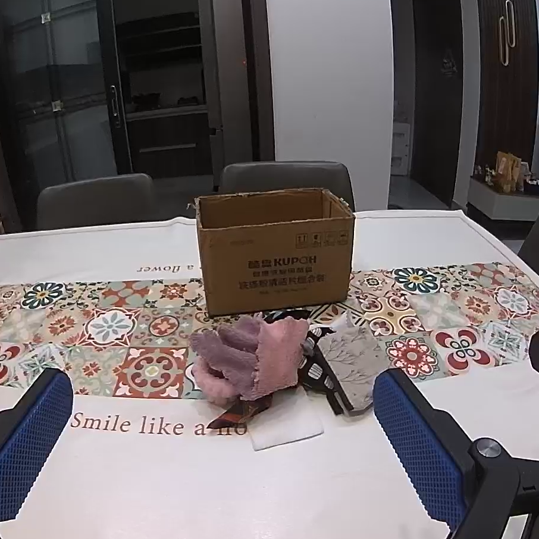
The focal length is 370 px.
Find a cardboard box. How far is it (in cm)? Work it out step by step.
Pixel: (278, 247)
Endpoints: (199, 256), (352, 244)
Size in the image = √((352 − 199)² + (256 − 244)²) = 153 px
True size ≈ 23.0 cm
Distance from the camera = focal length × true size / size in the image = 370 × 23.0 / 153 = 55.6 cm
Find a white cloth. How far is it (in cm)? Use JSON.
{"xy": [291, 419], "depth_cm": 39.2}
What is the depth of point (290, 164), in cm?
98.6
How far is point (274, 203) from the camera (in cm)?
64.2
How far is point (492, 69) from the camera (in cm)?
188.6
